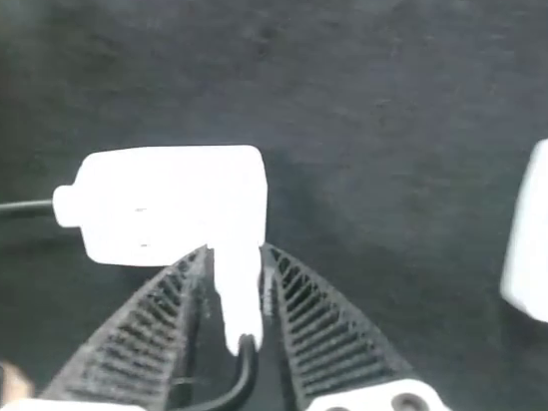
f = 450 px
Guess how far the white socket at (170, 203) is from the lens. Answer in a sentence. From where the picture was taken, the white socket at (170, 203) is about 0.128 m away.
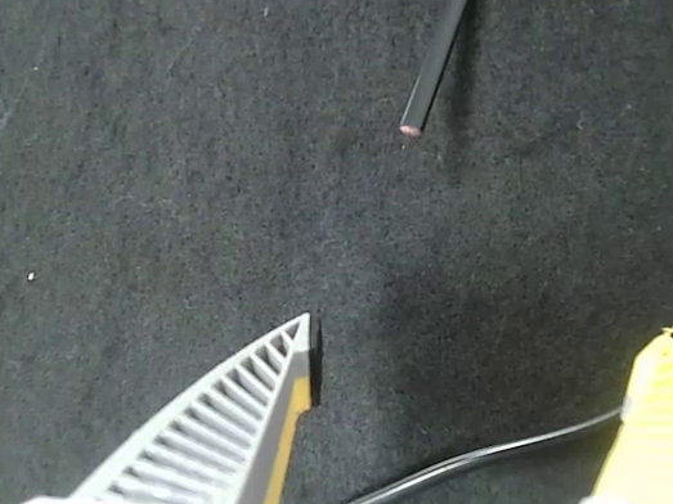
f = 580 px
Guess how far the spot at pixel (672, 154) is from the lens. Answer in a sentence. From where the picture was taken, the spot at pixel (672, 154) is about 0.127 m away.
